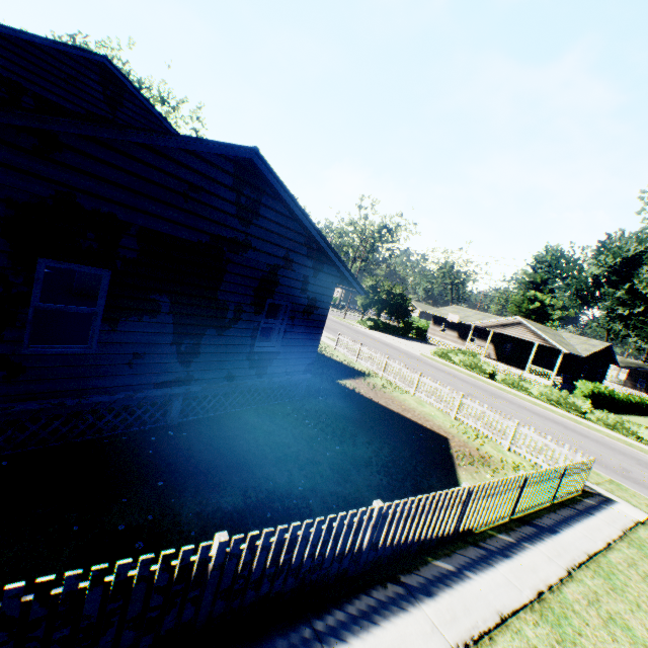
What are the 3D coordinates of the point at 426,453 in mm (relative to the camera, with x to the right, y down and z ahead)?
(3343, 4199, 10539)

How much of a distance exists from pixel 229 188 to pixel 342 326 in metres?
31.5

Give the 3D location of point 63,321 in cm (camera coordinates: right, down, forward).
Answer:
(-820, -8, 1019)

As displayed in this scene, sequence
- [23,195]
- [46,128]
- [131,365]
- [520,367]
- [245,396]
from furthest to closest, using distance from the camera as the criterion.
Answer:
[520,367], [245,396], [131,365], [23,195], [46,128]

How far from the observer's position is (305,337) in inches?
436

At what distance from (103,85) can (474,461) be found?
19732mm

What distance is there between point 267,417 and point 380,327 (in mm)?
38730

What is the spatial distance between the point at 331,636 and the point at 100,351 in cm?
596

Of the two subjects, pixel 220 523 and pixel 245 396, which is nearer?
pixel 220 523

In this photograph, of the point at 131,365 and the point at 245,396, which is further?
the point at 245,396

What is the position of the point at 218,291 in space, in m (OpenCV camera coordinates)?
(-2.56, -0.80, 7.85)

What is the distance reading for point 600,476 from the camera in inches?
503

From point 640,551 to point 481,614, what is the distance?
646 centimetres

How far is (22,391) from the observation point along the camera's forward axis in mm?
5465

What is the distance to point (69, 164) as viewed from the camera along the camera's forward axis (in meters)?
5.07

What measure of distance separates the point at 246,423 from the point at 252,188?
6188mm

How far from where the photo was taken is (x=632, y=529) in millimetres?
9242

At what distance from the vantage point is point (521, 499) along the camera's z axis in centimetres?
820

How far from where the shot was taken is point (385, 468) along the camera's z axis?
8.84 m

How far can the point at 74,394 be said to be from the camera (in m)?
6.09

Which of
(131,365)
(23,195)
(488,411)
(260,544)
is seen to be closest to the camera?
(260,544)

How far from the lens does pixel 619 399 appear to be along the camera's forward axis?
3381cm

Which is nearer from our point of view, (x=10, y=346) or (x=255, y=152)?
(x=10, y=346)
